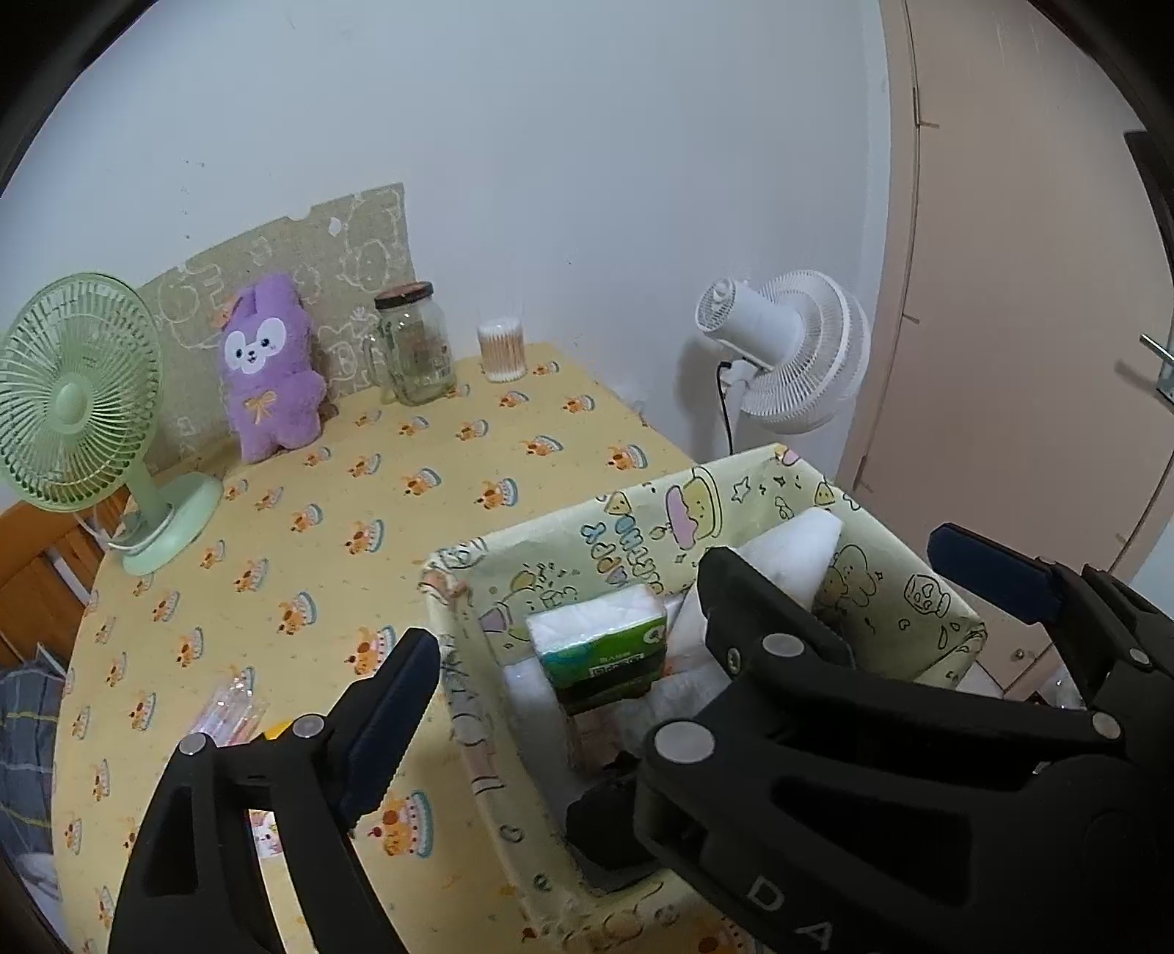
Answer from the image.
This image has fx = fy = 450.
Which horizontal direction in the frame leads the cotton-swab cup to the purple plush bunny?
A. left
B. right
A
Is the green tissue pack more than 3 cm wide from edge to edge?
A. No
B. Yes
B
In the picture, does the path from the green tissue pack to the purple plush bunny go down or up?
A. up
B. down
A
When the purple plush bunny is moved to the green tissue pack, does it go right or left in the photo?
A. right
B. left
A
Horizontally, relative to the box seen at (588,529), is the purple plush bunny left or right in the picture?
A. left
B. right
A
